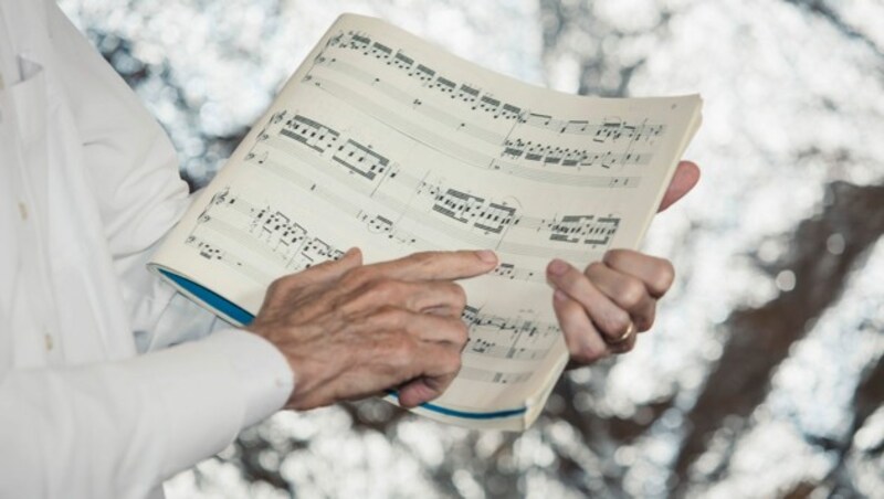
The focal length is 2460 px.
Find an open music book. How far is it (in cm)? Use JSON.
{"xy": [432, 191], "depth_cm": 147.5}
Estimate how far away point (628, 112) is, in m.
1.466
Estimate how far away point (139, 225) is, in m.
1.586
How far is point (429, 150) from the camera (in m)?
1.487
